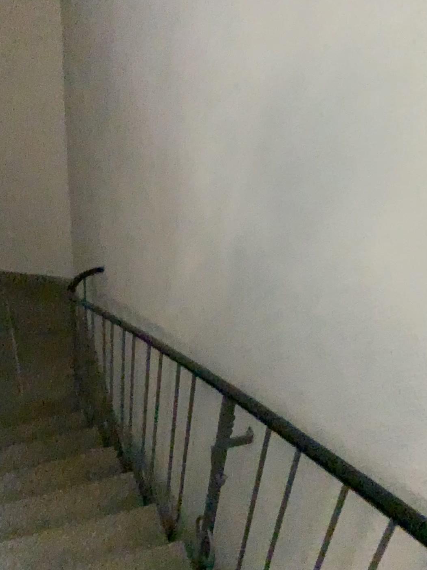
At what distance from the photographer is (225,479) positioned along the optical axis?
89.4 inches

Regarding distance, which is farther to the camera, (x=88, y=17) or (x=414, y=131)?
(x=88, y=17)

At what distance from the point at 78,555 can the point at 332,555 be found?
128 cm

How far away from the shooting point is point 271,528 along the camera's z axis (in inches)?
73.5

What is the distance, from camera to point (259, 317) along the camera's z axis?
1.87 metres

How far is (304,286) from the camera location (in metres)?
1.57

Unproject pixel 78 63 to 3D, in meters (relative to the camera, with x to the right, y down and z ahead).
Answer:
(-0.90, -1.48, 4.36)

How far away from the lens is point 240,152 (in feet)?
6.04

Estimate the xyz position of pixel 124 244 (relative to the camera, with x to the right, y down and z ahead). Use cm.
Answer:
(-47, -22, 343)

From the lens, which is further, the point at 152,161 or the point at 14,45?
the point at 14,45

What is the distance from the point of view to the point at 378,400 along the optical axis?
1317 millimetres

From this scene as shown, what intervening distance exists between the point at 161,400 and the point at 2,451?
1.17m

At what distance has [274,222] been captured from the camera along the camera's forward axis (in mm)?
1695

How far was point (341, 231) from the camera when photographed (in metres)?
1.38

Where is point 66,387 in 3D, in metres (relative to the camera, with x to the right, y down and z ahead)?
(-1.04, 0.72, 4.54)

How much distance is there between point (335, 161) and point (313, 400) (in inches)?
22.9

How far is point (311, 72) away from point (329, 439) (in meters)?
0.84

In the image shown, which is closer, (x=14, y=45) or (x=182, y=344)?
(x=182, y=344)

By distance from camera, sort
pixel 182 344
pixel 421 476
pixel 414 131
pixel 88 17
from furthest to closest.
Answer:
pixel 88 17
pixel 182 344
pixel 421 476
pixel 414 131

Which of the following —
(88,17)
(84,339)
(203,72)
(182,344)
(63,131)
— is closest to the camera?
(203,72)

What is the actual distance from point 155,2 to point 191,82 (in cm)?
50

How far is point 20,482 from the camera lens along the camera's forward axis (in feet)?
10.5

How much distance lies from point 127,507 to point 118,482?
29cm
